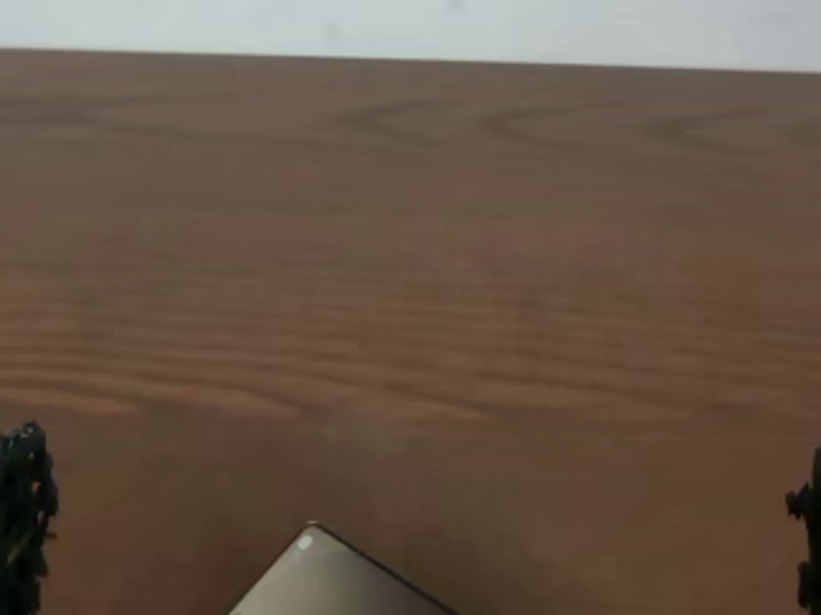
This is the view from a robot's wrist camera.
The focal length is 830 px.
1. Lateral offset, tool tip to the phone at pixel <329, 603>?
3.5 cm to the left
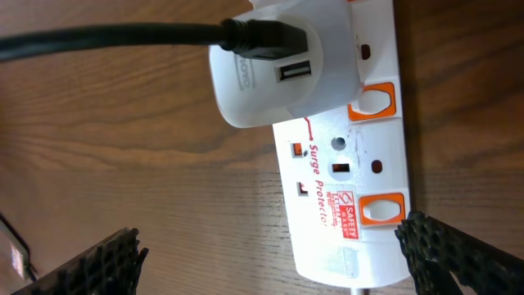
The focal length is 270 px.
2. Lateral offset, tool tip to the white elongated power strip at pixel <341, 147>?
4.1 cm to the right
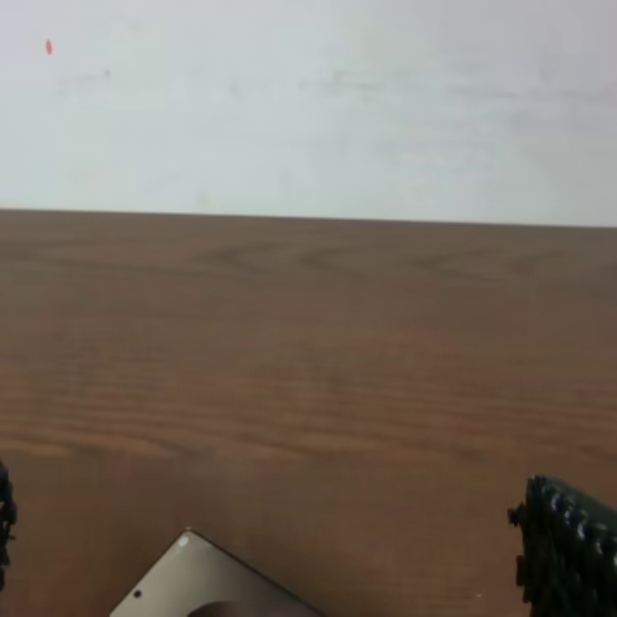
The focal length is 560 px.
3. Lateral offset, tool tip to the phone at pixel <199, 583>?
3.5 cm to the left
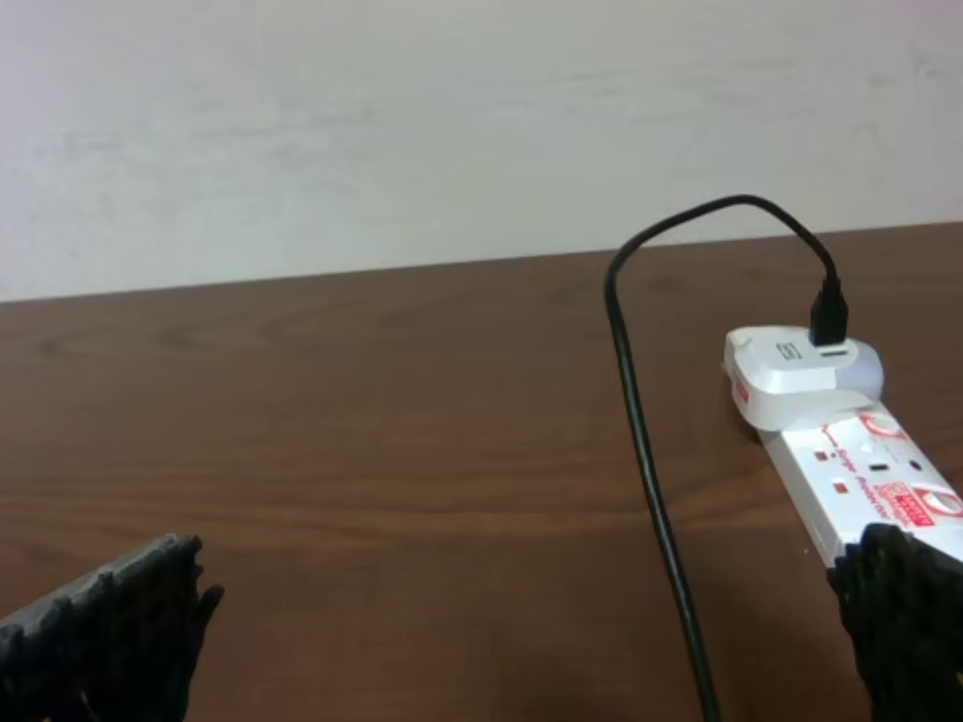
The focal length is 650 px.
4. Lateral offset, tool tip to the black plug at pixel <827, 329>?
16.2 cm to the right
